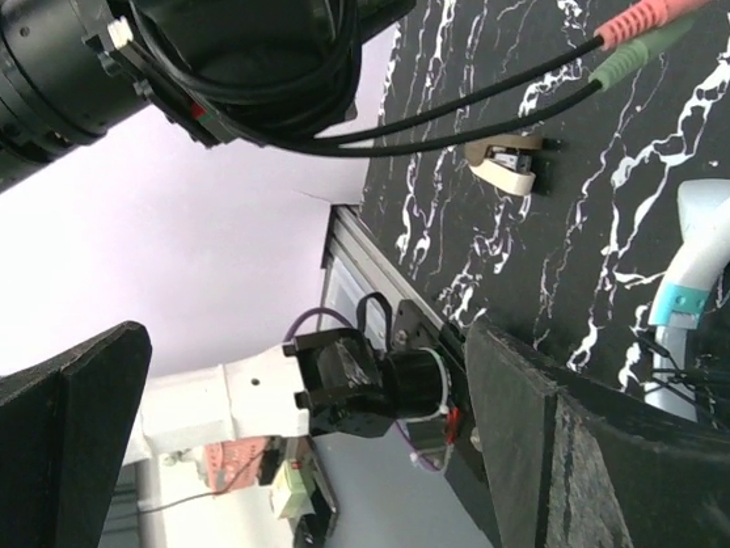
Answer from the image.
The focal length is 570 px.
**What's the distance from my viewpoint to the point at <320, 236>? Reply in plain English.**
0.787 metres.

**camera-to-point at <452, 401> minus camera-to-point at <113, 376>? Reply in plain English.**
Looks like 0.400 metres.

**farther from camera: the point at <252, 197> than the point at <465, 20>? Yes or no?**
Yes.

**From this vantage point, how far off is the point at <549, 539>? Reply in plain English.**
Its depth is about 0.093 metres.

